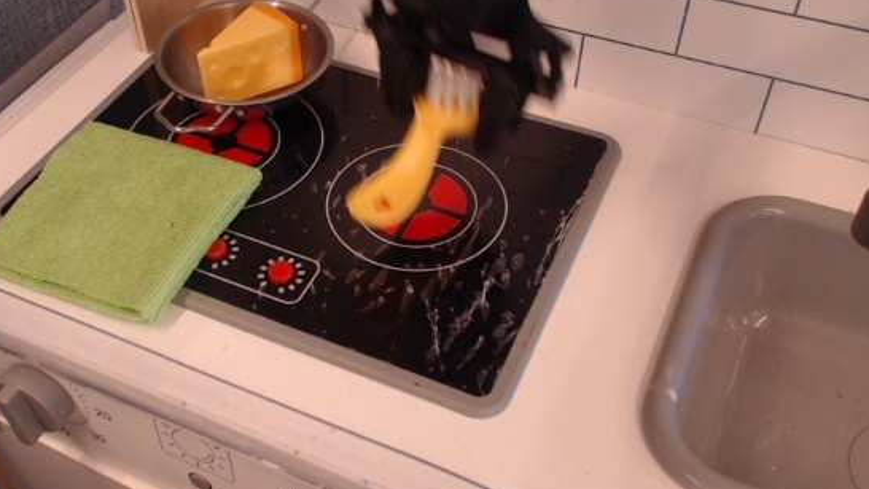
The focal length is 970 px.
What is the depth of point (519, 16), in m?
0.428
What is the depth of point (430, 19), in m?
0.459
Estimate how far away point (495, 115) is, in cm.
44.1
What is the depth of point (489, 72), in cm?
44.0
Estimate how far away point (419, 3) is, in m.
0.431
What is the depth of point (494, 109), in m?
0.439
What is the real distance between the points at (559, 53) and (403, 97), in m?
0.092
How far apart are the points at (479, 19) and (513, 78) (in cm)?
3.0
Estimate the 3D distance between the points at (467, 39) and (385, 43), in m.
0.038
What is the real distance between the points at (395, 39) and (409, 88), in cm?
3.8
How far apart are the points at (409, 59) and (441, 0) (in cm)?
4.7
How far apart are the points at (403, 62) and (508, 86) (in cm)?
5.7
